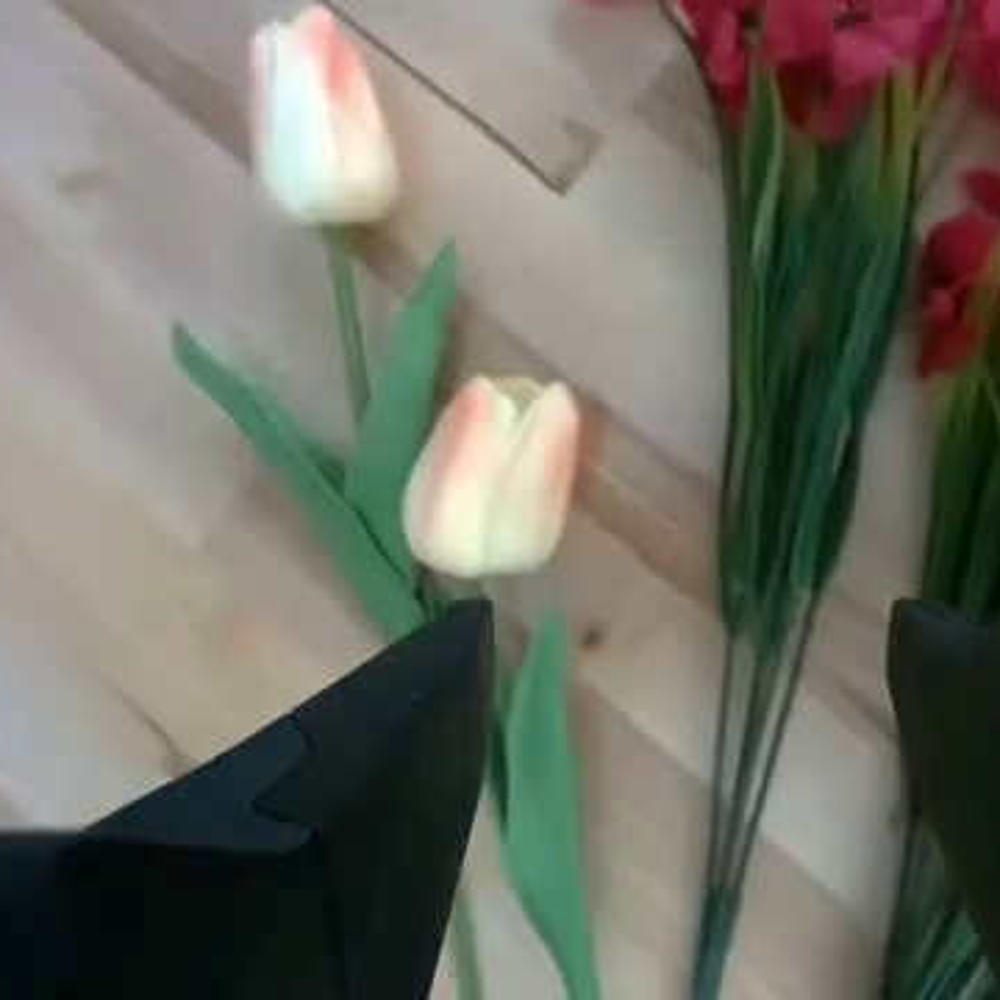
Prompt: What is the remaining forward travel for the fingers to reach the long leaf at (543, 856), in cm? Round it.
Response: 7 cm

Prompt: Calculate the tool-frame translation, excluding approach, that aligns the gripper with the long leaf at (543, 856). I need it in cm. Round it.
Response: left: 3 cm / down: 10 cm

